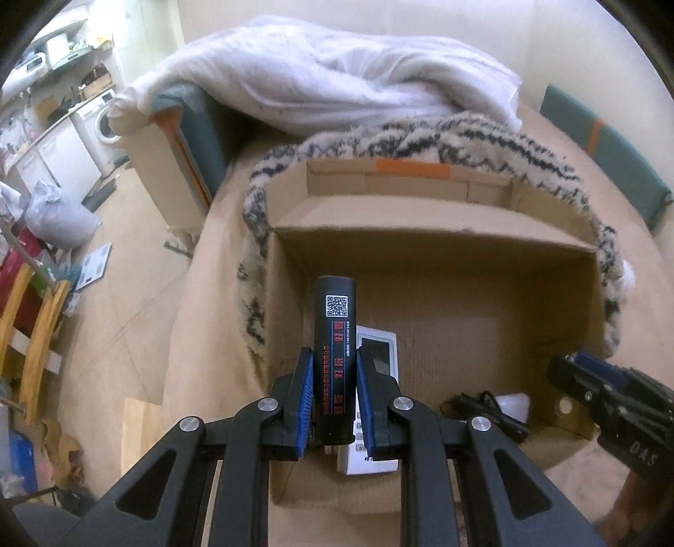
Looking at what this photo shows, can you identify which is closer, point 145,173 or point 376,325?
point 376,325

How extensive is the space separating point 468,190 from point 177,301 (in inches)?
38.34

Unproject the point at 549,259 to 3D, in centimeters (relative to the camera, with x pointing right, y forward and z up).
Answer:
(20.1, 18.1, 2.6)

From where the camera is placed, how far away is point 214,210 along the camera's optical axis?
420mm

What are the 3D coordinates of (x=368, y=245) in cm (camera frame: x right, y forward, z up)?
(2.4, 17.7, 2.9)

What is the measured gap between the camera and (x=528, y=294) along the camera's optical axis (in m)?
0.243

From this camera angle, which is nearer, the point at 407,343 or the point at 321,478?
the point at 321,478

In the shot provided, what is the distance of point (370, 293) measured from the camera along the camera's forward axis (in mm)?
250

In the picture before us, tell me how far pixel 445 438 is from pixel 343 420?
0.172 ft

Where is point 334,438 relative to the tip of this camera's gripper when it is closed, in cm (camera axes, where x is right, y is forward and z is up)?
(0.0, -2.7, -3.4)

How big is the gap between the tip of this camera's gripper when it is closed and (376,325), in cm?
12.1

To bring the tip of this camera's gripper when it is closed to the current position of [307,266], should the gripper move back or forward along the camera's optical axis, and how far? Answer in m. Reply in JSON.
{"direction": "forward", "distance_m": 0.096}

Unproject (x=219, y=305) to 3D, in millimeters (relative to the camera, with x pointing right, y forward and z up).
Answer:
(-143, 301, -24)

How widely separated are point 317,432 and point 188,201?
0.870 metres

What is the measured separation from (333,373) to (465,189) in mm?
311

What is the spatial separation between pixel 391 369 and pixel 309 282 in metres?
0.114

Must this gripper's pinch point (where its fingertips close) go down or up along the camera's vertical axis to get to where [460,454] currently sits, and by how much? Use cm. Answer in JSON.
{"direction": "down", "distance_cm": 1.8}

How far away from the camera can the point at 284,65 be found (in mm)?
313

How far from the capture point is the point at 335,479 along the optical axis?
0.522ft

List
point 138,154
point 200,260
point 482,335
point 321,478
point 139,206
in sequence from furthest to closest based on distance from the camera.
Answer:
point 139,206
point 138,154
point 200,260
point 482,335
point 321,478

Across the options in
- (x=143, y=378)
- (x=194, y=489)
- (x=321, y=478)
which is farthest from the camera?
(x=143, y=378)

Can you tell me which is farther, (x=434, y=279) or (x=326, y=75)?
(x=326, y=75)

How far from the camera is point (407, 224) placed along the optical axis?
156mm

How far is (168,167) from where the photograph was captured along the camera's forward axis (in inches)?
23.84

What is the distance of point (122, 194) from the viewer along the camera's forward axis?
1.346m

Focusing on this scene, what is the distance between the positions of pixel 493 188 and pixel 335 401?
0.346m

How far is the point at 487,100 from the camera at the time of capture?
0.427 m
